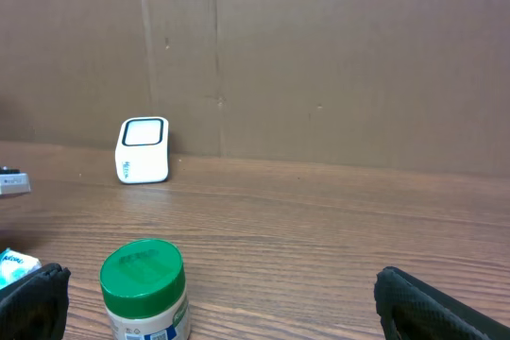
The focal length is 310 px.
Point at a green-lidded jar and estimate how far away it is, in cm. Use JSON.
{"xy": [143, 279], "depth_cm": 23.3}
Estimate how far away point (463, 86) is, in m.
0.504
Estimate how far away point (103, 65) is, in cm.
64.0
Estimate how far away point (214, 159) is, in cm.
64.4
